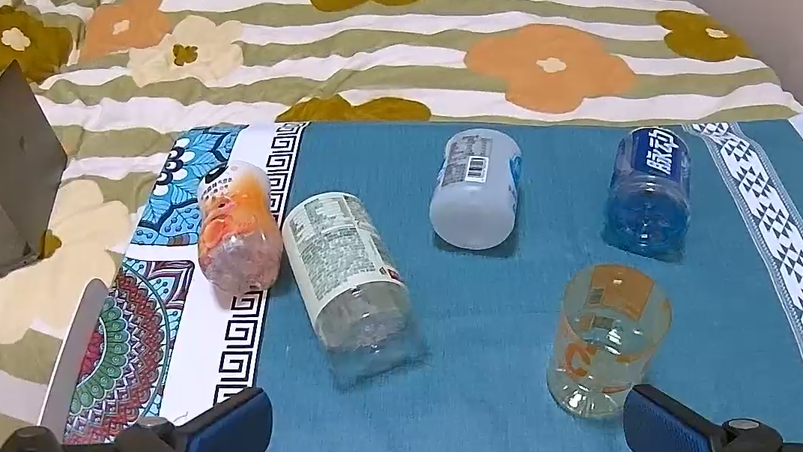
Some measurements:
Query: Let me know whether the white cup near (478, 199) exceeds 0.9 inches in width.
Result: Yes
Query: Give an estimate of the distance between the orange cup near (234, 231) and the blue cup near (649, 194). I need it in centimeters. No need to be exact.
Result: 28 centimeters
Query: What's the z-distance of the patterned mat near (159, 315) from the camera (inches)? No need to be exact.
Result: 14 inches
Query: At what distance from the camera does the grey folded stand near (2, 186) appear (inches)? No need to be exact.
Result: 21 inches
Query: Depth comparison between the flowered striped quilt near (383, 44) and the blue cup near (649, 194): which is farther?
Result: The flowered striped quilt
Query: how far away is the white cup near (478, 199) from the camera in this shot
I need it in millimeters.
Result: 368 millimeters
